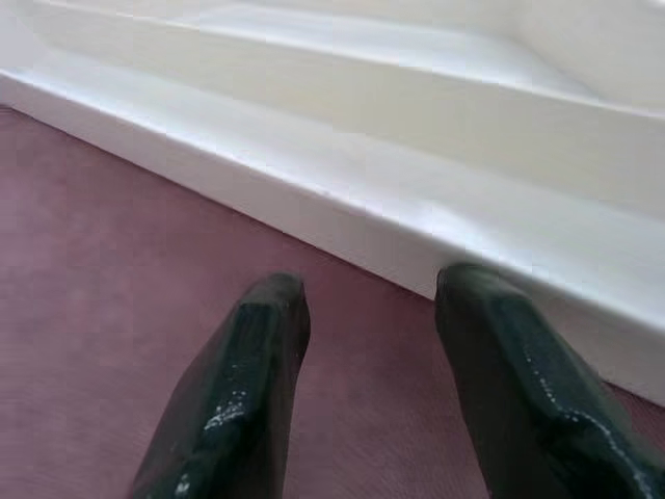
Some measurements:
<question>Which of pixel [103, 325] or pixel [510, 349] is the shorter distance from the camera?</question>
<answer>Pixel [510, 349].</answer>
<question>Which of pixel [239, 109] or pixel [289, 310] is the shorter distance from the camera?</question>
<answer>Pixel [289, 310].</answer>
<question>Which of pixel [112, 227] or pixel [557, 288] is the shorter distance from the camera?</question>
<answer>Pixel [557, 288].</answer>
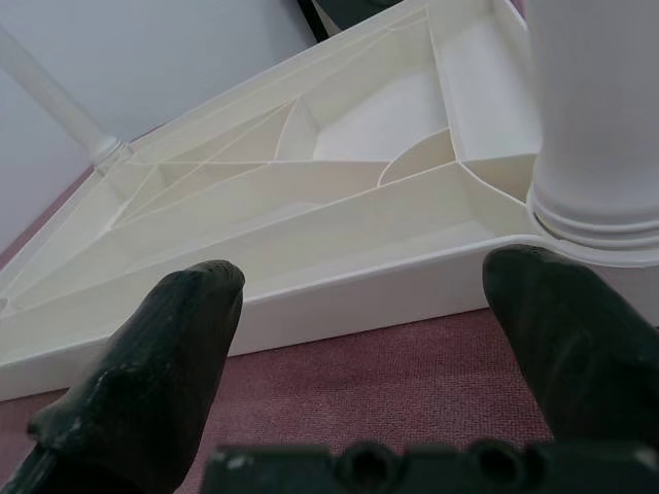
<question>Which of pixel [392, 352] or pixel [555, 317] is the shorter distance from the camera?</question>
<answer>Pixel [555, 317].</answer>
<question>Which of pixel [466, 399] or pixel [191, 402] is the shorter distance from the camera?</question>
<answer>Pixel [191, 402].</answer>
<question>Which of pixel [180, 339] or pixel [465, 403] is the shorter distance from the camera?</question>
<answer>Pixel [180, 339].</answer>
